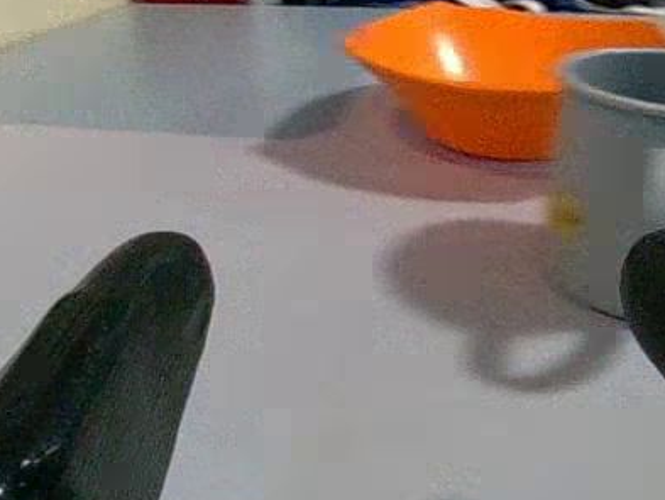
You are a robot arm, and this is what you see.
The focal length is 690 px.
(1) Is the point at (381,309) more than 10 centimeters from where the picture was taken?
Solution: yes
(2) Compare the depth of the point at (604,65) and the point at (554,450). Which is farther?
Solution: The point at (604,65).
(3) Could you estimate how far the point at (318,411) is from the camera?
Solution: Approximately 21.0 centimeters.
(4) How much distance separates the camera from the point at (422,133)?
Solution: It's about 41.5 centimeters away.
